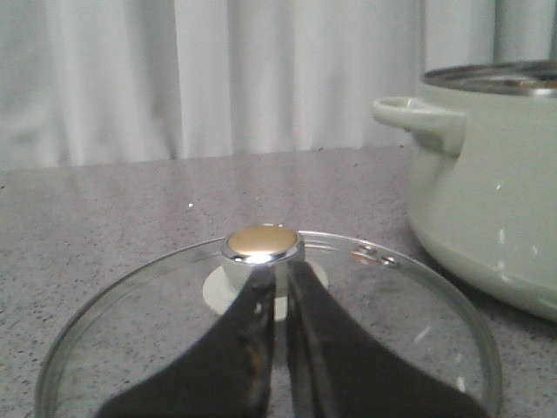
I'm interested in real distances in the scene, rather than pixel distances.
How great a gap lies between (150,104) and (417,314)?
0.52 meters

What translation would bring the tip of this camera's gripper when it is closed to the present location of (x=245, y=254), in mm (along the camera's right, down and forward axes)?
(-18, 1, 117)

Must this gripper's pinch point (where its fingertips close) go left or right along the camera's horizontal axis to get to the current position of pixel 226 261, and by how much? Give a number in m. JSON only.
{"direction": "left", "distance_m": 0.028}

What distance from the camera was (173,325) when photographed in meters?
0.28

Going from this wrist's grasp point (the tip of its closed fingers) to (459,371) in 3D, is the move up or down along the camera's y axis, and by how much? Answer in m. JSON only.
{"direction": "down", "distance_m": 0.060}

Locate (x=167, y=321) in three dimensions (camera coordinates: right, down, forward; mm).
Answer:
(-72, 84, 278)

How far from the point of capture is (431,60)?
0.66 meters

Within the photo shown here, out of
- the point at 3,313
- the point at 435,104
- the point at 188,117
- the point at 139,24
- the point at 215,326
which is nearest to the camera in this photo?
the point at 215,326

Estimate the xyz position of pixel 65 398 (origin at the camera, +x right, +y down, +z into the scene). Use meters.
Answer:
(-0.110, 0.106, 0.223)

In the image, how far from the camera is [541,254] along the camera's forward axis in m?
0.22

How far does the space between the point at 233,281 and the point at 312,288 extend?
0.497 ft

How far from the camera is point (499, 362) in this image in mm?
221

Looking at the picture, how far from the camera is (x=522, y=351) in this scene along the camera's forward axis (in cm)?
23.6

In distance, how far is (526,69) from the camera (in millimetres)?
388

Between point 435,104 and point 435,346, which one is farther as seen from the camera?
point 435,104

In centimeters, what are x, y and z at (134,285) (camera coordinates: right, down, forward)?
(-10.9, 7.0, 32.4)

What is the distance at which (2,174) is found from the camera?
25.59 inches

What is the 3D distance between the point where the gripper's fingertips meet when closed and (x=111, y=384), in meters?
0.16

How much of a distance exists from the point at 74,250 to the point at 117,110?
321mm

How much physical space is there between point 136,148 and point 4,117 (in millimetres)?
192

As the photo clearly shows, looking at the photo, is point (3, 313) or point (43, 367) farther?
point (3, 313)

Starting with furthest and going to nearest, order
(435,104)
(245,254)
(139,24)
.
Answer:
1. (139,24)
2. (435,104)
3. (245,254)

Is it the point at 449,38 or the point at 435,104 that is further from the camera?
the point at 449,38

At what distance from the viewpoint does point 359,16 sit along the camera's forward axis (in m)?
0.61

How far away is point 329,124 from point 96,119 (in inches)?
14.09

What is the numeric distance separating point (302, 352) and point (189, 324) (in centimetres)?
21.0

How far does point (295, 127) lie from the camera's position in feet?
2.28
